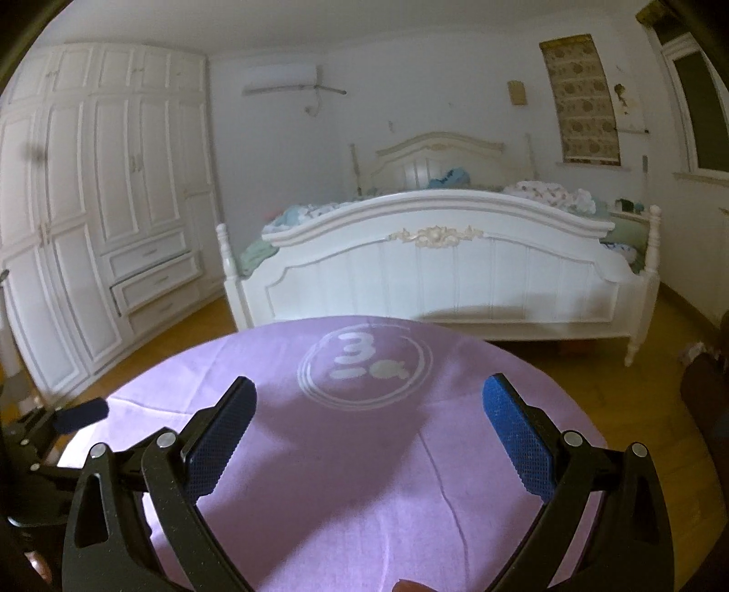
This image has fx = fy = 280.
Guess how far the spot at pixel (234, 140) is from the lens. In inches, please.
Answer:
Approx. 89.0 inches.
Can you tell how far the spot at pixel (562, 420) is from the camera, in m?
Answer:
Approx. 0.179 meters.
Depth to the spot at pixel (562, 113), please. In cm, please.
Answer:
Approx. 170.9 centimeters.
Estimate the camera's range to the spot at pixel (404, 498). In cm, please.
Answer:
Approx. 15.6 centimeters.
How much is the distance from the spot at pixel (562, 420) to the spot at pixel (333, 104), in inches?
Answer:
Approx. 133.6 inches.
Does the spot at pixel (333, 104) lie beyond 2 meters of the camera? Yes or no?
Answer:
Yes.
